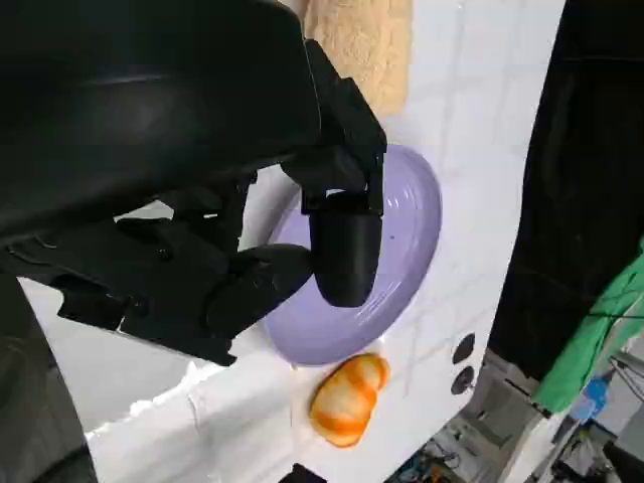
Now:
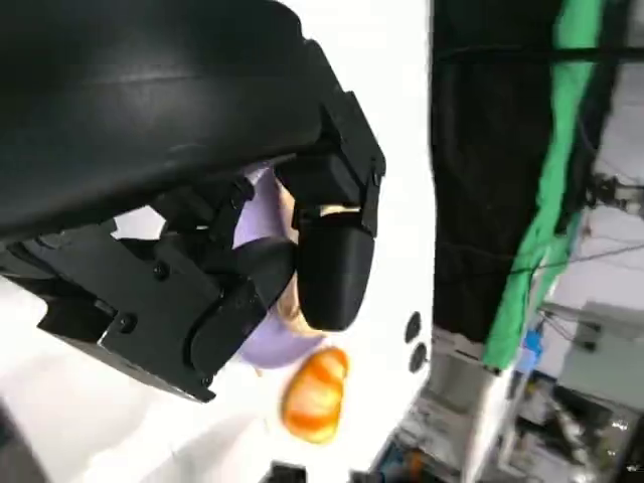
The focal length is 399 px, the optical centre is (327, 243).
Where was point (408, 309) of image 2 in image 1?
[463, 330]
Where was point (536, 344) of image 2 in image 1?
[600, 394]
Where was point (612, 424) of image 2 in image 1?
out of view
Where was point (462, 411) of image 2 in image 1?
[500, 442]
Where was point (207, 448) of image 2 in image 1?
[230, 426]
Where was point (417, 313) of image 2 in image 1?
[471, 335]
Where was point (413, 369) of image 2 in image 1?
[455, 392]
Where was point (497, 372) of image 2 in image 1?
[547, 414]
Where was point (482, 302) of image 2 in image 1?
[547, 337]
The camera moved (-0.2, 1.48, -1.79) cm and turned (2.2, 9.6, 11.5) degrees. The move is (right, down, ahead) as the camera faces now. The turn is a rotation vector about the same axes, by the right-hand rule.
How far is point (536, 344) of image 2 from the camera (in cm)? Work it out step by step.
Match in image 1: (600, 394)
Lens distortion: small
Corrected for the turn = (600, 394) rotated by (-2.2, -9.6, -11.5) degrees = (537, 349)
Disparity in y = 349 − 344 = 5 px, too small to triangulate
Depth ≈ 125.0 cm
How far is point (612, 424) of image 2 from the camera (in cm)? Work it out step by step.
Match in image 1: out of view, so can't triangulate
Depth ≈ 185.4 cm
